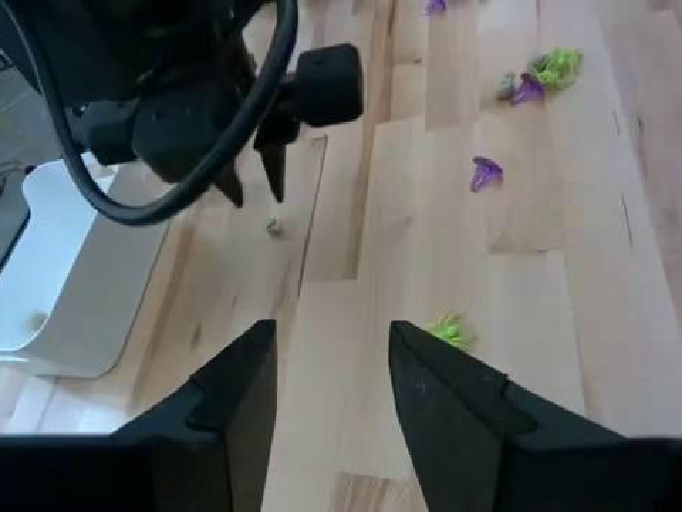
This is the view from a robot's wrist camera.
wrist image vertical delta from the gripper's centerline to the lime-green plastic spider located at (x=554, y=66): up 0.076 m
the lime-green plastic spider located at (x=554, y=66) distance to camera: 0.345 m
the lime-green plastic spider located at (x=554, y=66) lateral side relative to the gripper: right
